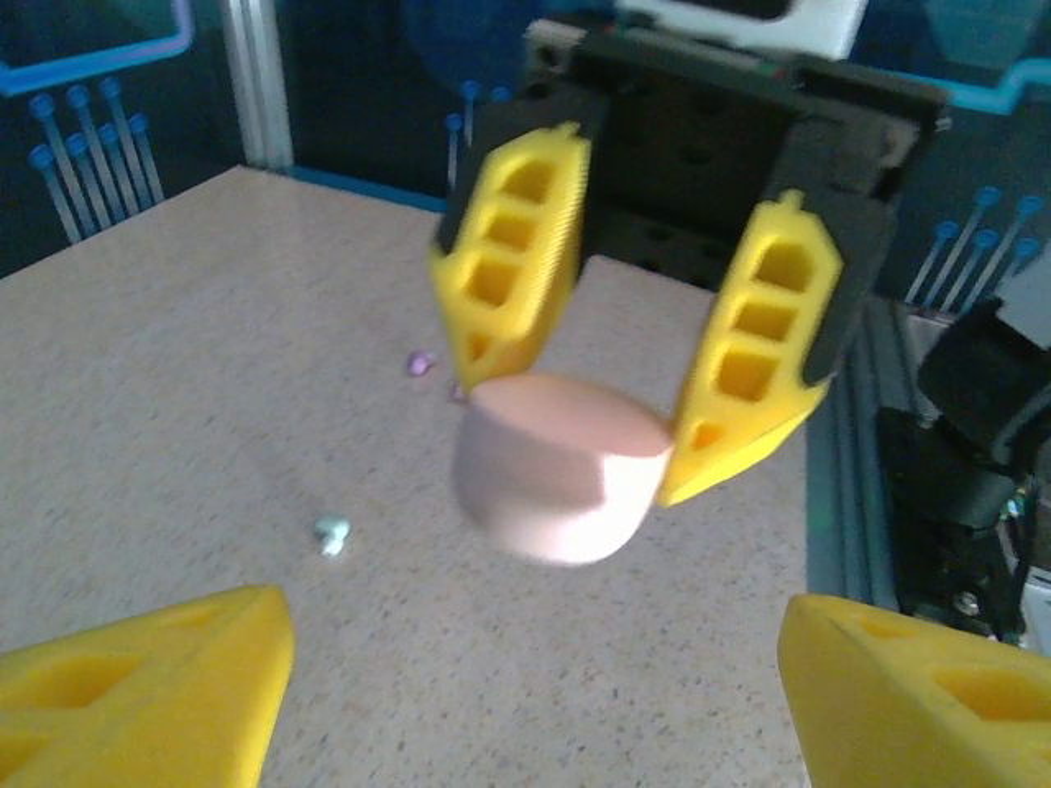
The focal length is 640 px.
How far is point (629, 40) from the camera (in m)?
0.143
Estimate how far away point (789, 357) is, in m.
0.125
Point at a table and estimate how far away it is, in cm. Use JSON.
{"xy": [165, 329], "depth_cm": 53.2}
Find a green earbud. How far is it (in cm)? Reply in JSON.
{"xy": [334, 532], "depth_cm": 37.9}
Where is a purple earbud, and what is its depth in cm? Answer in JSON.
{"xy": [419, 361], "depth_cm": 51.4}
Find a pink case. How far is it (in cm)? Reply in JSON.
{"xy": [550, 476], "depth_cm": 10.7}
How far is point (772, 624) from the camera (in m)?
0.371
